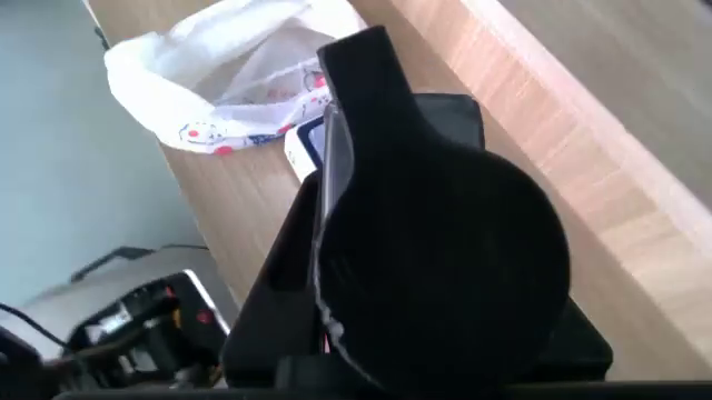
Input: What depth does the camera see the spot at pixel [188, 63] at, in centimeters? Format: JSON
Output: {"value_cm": 51.9}
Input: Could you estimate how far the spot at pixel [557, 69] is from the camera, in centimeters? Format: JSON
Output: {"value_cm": 28.7}
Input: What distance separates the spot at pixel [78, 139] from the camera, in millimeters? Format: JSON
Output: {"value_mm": 1238}
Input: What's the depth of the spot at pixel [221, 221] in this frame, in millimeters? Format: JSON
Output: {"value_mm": 462}
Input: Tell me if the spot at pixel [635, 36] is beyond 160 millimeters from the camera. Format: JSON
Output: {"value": true}
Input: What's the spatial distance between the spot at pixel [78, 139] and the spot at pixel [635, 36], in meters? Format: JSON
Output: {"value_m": 1.512}
